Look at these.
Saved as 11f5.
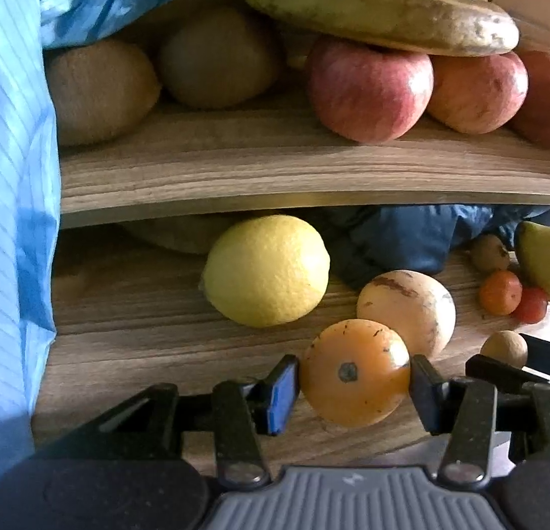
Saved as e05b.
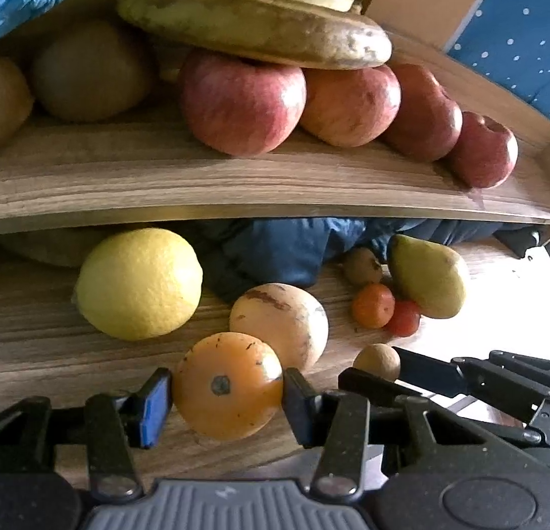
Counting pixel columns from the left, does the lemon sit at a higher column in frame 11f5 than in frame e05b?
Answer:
yes
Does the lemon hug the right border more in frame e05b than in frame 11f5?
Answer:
no
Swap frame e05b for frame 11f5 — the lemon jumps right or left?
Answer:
right
